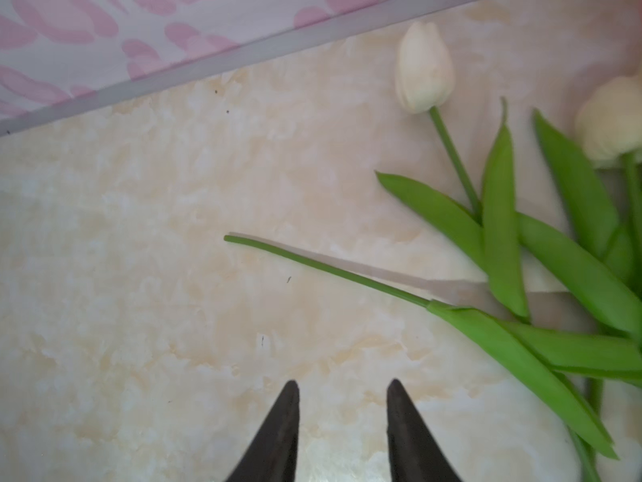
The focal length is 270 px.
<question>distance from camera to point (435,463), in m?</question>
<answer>0.059m.</answer>
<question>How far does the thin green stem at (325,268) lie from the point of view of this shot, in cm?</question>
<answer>19.0cm.</answer>
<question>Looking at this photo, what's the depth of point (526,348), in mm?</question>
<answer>130mm.</answer>
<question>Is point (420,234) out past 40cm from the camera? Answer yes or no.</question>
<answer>No.</answer>
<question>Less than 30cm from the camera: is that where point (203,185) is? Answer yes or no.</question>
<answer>Yes.</answer>
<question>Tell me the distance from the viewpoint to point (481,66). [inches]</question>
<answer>6.5in.</answer>
